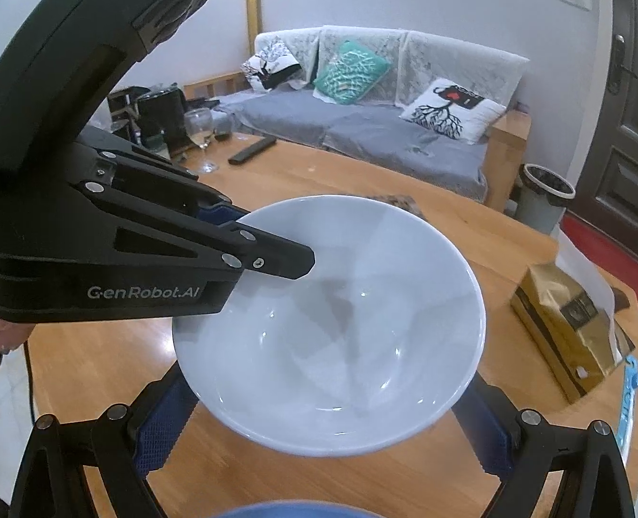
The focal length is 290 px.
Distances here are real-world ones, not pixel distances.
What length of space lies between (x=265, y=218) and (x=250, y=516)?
19.2cm

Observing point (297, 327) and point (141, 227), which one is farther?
point (297, 327)

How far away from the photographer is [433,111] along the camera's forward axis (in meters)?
1.117

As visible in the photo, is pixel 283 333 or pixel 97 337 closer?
pixel 283 333

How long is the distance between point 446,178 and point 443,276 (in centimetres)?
85.7

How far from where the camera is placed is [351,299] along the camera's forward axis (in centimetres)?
15.2

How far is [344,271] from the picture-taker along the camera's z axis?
0.155 m

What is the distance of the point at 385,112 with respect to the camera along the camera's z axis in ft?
4.228

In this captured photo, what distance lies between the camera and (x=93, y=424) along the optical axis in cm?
5.5

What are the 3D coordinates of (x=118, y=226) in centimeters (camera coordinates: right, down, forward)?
(-5.2, -0.9, 6.3)

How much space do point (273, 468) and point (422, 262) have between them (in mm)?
195

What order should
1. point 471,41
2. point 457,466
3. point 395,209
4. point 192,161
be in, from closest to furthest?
point 395,209
point 457,466
point 192,161
point 471,41

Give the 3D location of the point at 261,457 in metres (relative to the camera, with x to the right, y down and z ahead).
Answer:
(-0.048, 0.161, 0.196)

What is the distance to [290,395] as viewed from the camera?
11.5 cm

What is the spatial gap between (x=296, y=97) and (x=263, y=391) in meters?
1.759

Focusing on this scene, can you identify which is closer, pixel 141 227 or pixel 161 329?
pixel 141 227

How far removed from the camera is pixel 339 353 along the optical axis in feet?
0.448

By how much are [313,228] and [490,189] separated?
35.60 inches

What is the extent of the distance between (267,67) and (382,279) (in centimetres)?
202.5

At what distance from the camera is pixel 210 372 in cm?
9.7

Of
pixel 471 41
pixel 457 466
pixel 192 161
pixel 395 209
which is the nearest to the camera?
pixel 395 209

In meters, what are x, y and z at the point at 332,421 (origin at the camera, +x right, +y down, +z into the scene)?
(0.005, 0.064, 0.104)

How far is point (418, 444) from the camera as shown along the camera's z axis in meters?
0.200
